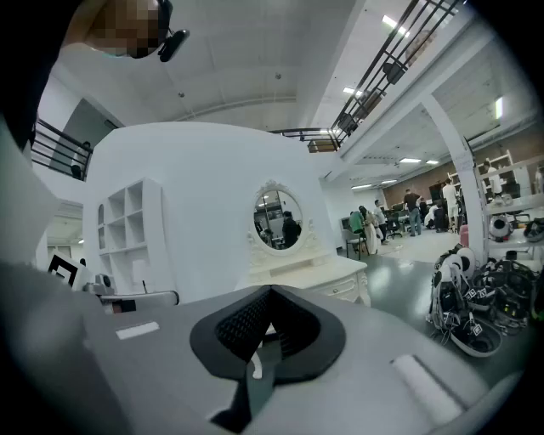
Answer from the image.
* **direct distance the surface at (220, 211)–the surface at (273, 206):** 49.4 cm
* **camera depth of the surface at (273, 206):** 122.3 cm
* **the surface at (218, 183) distance from viewpoint:** 114.7 cm
* **the surface at (339, 151) depth estimate:** 288.8 cm
* **the surface at (339, 151) to the surface at (315, 206) dist:** 272.3 cm
* **estimated 3D distance, the surface at (177, 217) to the surface at (217, 251):** 52.6 cm
